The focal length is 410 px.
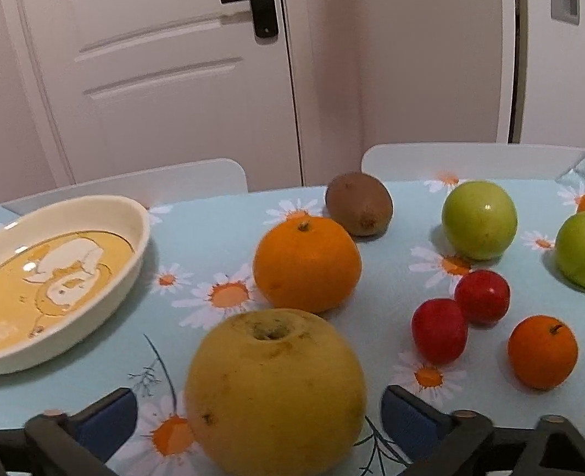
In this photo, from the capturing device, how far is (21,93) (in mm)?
1031

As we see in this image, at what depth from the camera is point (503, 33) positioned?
36.7 cm

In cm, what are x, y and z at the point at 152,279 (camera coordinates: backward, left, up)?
(-28.2, 10.0, -2.8)

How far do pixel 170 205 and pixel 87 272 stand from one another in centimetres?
10.8

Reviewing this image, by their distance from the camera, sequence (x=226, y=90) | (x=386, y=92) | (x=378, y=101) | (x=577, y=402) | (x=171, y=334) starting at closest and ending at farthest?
1. (x=577, y=402)
2. (x=171, y=334)
3. (x=386, y=92)
4. (x=378, y=101)
5. (x=226, y=90)

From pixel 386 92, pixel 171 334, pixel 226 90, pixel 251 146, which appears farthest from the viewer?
pixel 251 146

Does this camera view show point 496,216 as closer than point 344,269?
No

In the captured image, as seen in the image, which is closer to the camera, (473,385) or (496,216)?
(473,385)

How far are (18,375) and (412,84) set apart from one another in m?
0.740

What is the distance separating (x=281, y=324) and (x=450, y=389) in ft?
0.322

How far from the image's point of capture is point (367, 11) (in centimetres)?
89.1

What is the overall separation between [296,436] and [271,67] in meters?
1.143

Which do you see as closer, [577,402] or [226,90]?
[577,402]

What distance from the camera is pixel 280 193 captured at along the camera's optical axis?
0.370 metres

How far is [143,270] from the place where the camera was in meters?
0.293

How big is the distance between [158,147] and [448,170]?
1.044 metres

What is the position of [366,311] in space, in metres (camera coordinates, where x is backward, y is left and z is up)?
(-0.239, -0.044, -0.043)

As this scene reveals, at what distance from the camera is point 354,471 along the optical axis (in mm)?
153

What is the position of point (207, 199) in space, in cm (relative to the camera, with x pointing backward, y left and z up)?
(-37.0, 7.7, 3.6)

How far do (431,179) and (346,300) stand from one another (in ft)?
0.611

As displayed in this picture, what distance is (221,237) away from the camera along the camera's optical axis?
12.65 inches

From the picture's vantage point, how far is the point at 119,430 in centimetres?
11.5

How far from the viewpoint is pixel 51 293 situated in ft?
0.879
